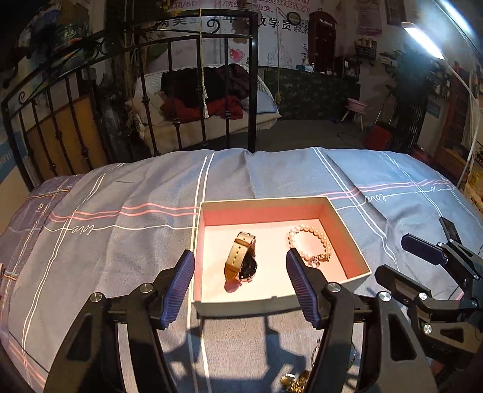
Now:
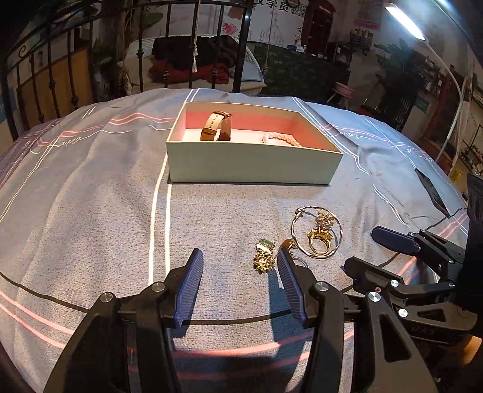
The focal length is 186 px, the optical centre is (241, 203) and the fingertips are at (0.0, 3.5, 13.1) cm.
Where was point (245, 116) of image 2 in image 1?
[269, 210]
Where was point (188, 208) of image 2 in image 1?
[222, 350]
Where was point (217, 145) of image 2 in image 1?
[243, 303]
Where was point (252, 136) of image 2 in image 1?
[278, 231]
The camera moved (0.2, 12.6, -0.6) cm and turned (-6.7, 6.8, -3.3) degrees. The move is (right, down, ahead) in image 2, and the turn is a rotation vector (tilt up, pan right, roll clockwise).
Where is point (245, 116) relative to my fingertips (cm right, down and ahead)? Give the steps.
Match in image 1: (269, 210)
Lens distortion: too large to triangulate
Depth ≈ 29.0 cm
Right of the camera ≈ 0.7 cm
Down from the camera ≈ -14.7 cm
Offset = (right, down, depth) - fingertips = (0.7, -14.7, 29.0) - (0.0, 3.5, 13.1) = (0.7, -18.2, 15.9) cm
Would closing now pinch that exact spot? no
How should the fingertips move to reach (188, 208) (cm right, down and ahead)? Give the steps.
Match in image 1: (222, 350)
Lens distortion: too large to triangulate
Depth ≈ 16.6 cm
Right of the camera = (x - centre x) · depth / focal length = (188 - 241) · 16.6 / 186 = -4.7 cm
Down from the camera = (y - centre y) · depth / focal length = (208 - 203) · 16.6 / 186 = 0.4 cm
Offset = (right, down, depth) - fingertips = (-4.7, 0.4, 16.6) - (0.0, 3.5, 13.1) = (-4.7, -3.1, 3.5) cm
Would closing now pinch that exact spot? no
